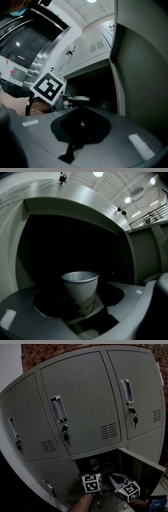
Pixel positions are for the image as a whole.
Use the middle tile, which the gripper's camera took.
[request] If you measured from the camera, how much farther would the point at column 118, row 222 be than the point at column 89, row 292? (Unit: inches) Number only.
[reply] 1.1
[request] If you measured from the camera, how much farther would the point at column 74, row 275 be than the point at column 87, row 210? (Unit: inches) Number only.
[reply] 2.0
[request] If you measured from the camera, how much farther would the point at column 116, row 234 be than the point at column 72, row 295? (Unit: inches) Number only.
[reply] 2.4
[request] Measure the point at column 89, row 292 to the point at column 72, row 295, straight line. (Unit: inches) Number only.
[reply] 1.3
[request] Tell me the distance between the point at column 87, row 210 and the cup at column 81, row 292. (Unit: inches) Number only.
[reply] 5.6
